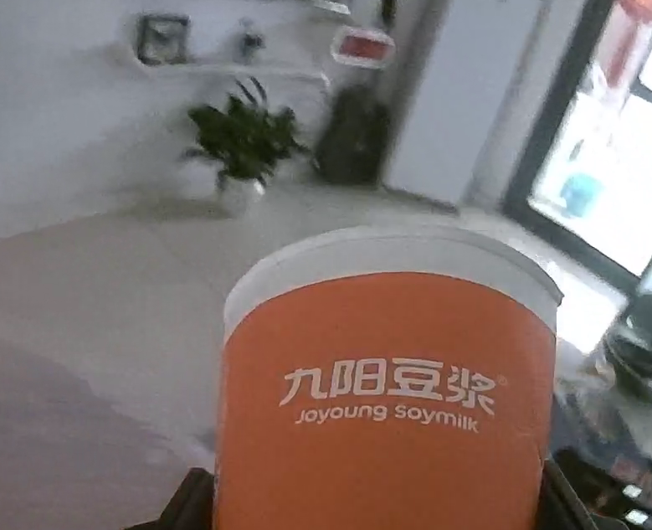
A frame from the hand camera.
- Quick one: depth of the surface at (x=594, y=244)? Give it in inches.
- Approximately 108.4 in.
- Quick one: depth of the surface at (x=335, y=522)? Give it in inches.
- Approximately 3.0 in.
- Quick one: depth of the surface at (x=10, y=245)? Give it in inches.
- Approximately 60.4 in.
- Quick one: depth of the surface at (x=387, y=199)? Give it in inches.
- Approximately 103.0 in.
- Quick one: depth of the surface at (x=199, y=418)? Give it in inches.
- Approximately 45.6 in.
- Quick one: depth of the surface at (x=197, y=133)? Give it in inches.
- Approximately 77.1 in.
